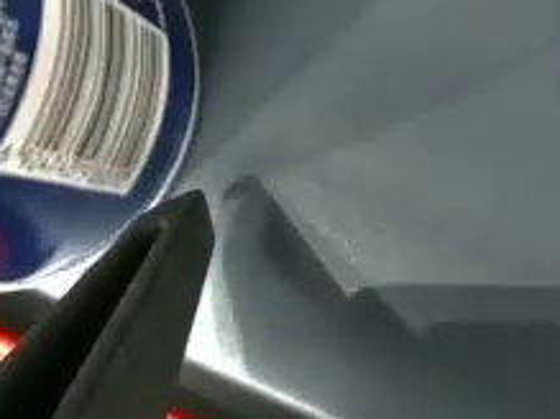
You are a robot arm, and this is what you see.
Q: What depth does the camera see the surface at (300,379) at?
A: 14.4 centimetres
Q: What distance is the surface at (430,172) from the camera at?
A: 13.8 centimetres
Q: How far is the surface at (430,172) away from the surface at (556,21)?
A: 3.3 centimetres
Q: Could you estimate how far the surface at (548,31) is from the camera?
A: 13.7 centimetres
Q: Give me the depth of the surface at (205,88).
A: 15.2 centimetres
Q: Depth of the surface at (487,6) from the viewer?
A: 13.9 centimetres
